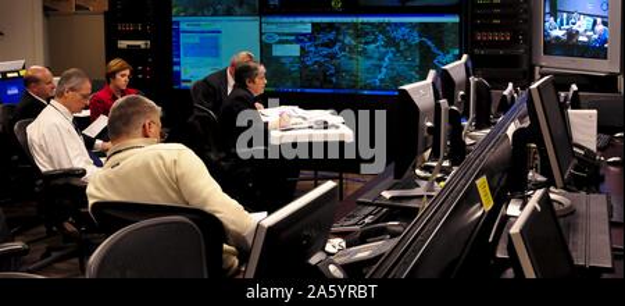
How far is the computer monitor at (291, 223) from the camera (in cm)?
159.6
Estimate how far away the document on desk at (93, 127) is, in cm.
524.2
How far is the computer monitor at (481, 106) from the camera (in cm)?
464.5
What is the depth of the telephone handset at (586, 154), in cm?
359.2
